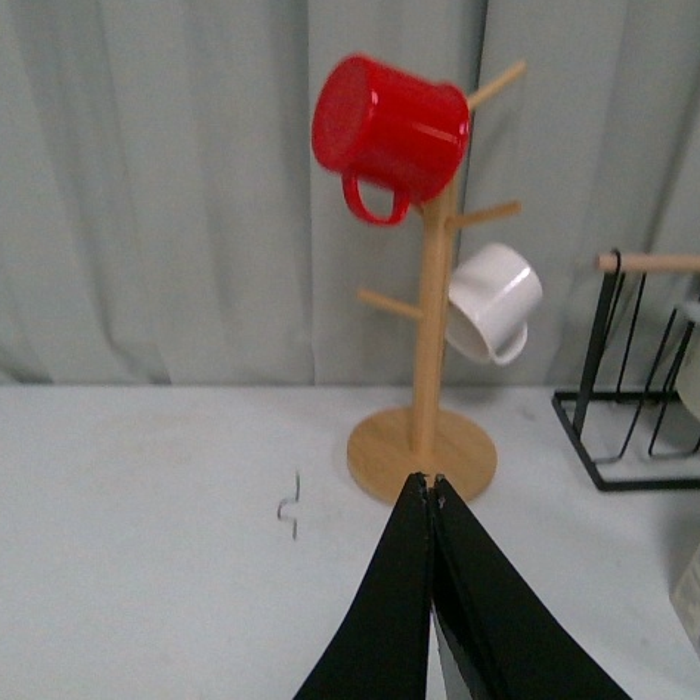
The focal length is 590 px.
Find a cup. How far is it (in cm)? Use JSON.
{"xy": [389, 127], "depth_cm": 31.9}
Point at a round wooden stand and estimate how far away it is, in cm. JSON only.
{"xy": [383, 457], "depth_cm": 49.5}
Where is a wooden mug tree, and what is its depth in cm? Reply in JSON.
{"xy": [423, 437], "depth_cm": 48.7}
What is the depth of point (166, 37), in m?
0.403
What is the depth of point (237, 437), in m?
0.541
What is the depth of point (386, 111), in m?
0.315
